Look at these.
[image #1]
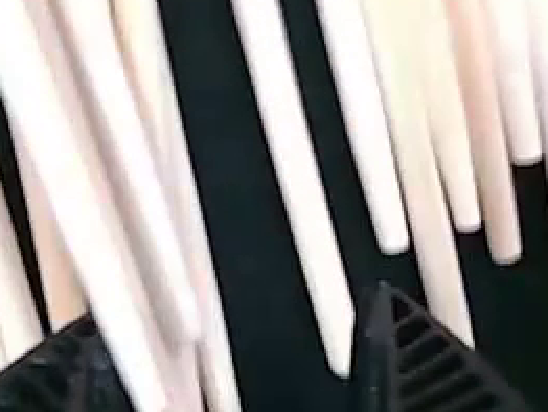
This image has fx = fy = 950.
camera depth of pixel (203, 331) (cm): 14.2
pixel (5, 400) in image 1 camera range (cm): 10.7
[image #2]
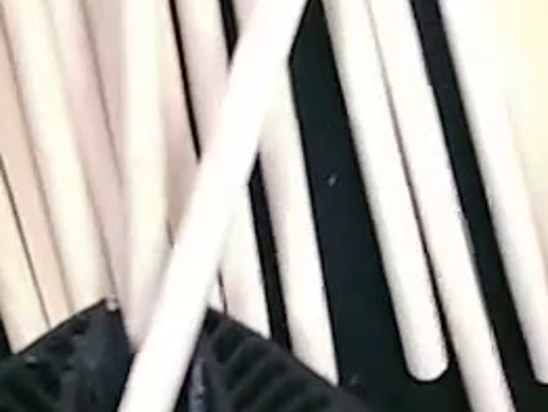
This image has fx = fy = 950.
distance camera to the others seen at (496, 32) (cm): 13.8
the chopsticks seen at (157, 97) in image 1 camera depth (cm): 12.8
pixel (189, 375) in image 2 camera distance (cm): 12.5
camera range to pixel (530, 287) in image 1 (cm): 15.3
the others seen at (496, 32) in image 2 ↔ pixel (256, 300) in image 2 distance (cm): 5.2
